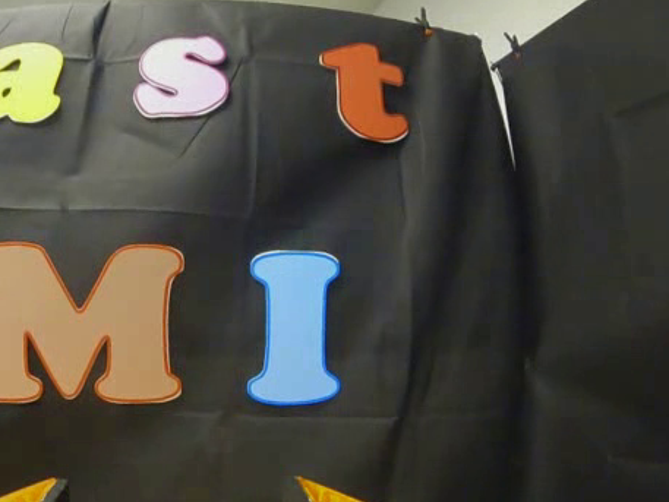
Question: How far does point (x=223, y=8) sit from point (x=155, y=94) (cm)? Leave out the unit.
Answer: 34.5

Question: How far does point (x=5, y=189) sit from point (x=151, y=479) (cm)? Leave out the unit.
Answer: 62.3

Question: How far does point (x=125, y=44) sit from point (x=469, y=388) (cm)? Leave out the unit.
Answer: 101.9

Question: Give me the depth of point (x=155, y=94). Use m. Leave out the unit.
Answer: 0.829

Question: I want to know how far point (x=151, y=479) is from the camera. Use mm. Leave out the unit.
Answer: 643

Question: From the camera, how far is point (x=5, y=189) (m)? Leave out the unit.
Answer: 0.690

